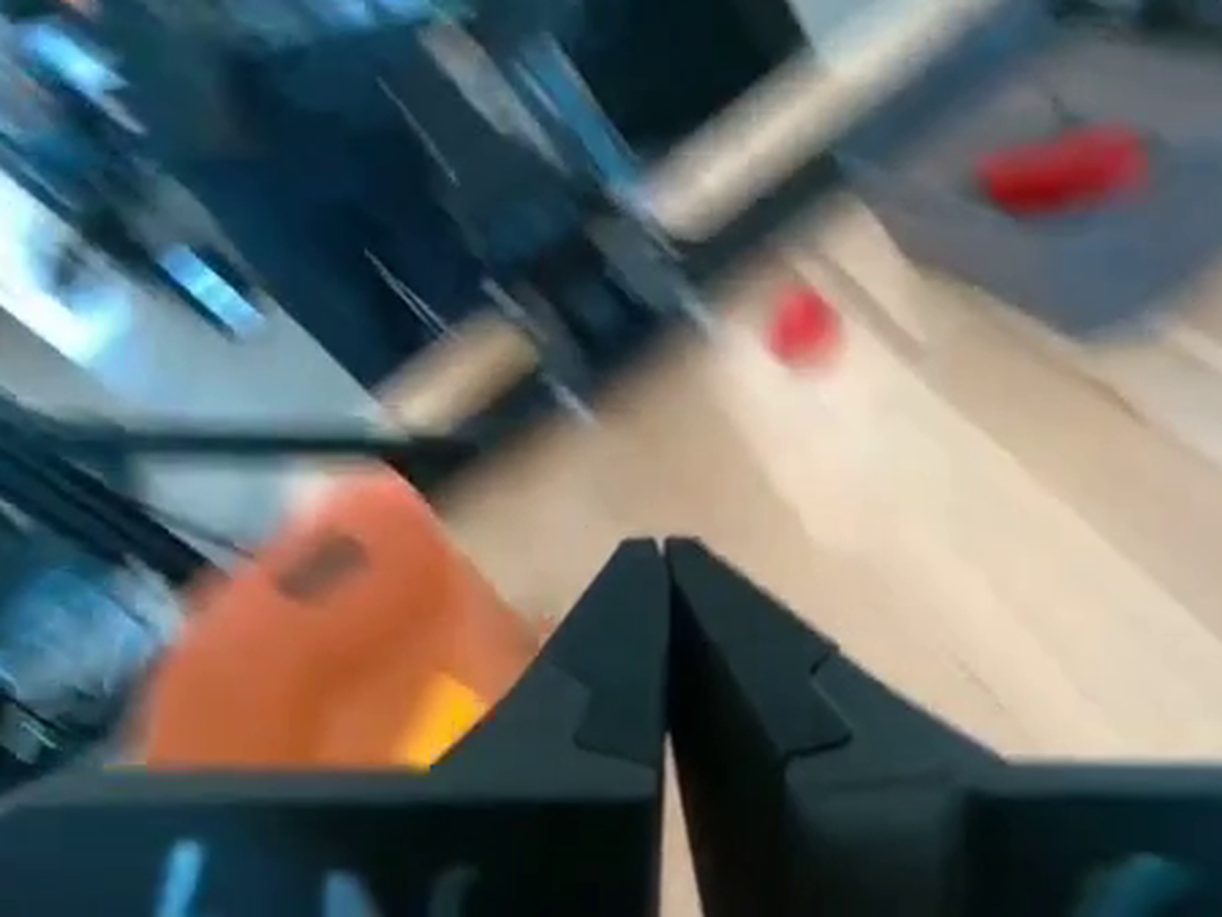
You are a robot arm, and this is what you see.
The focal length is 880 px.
1. Does the dark bin located at column 1046, row 72 fit in 35 centimeters of space side to side? Reply YES or NO.
YES
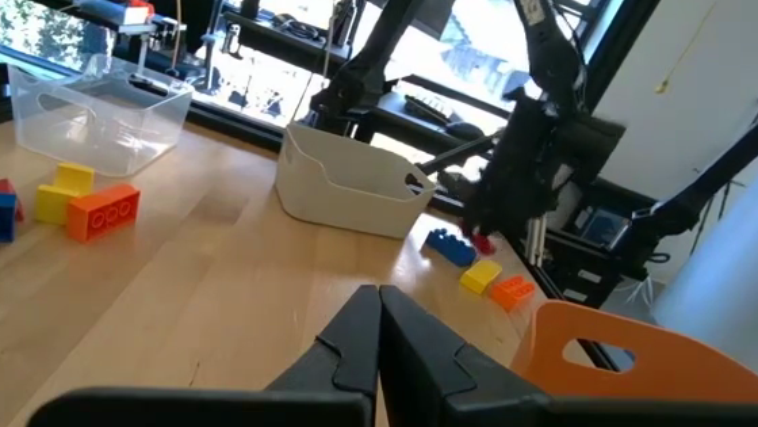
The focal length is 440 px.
2. Does the orange block located at column 102, row 210 fit in 8 centimeters of space side to side? Reply YES or NO.
YES
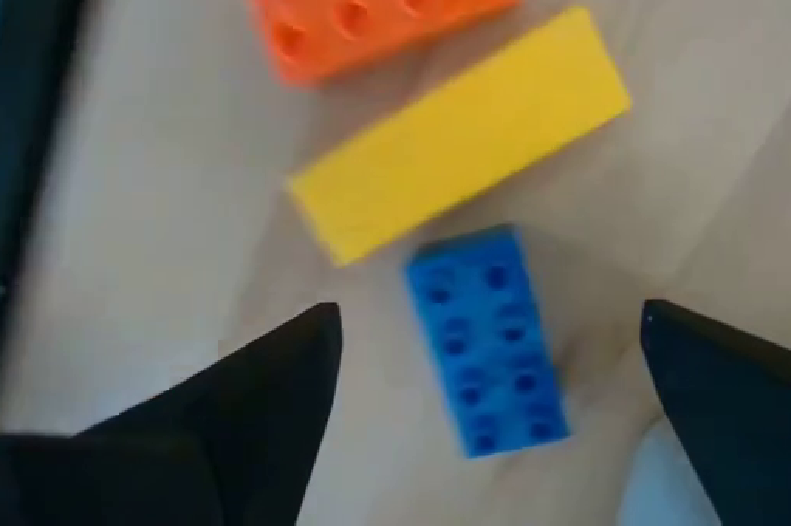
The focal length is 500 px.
3. Does the yellow block located at column 542, row 92 fit in 4 centimeters of space side to side? Reply YES or NO.
YES
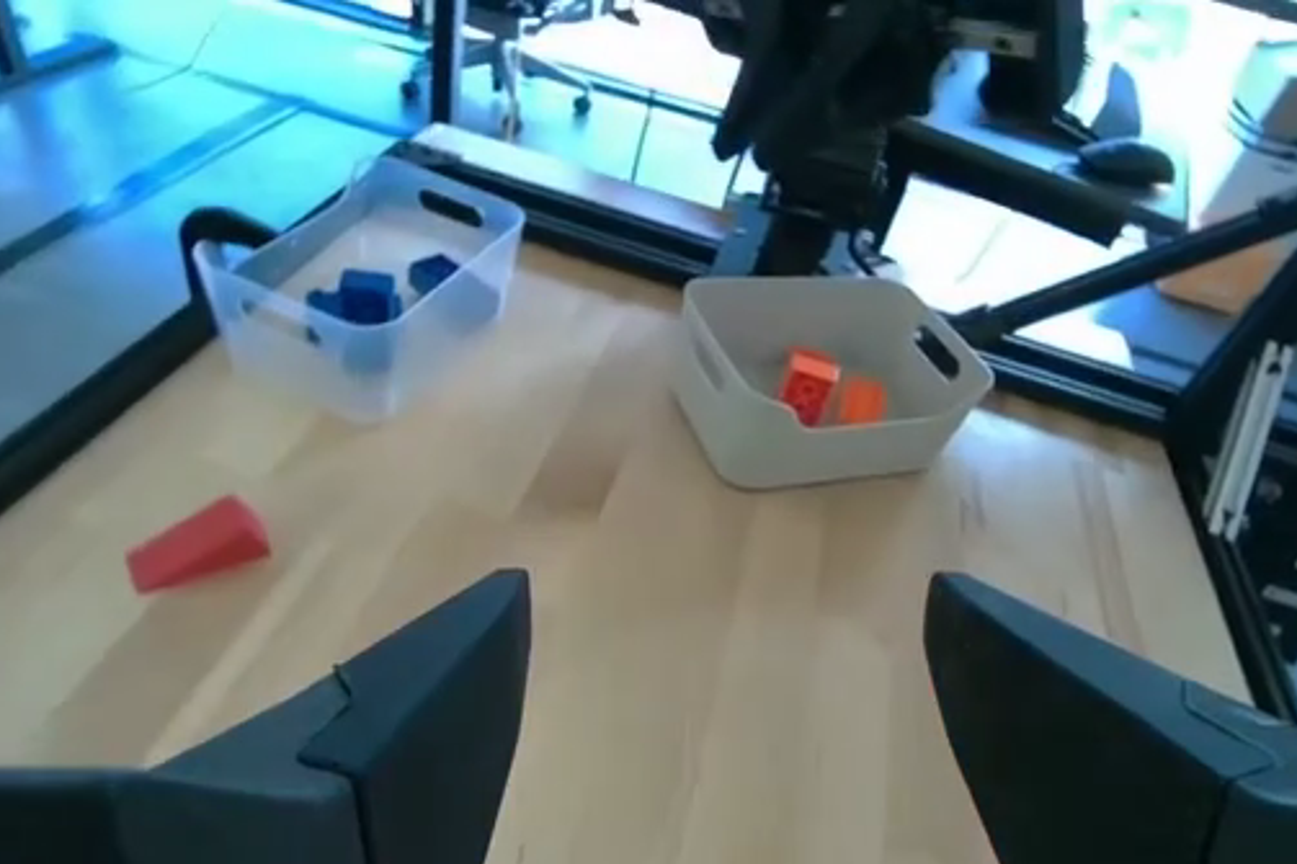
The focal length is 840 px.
4. Does the white bin located at column 854, row 318 fit in 50 centimeters of space side to side? Reply YES or NO.
YES
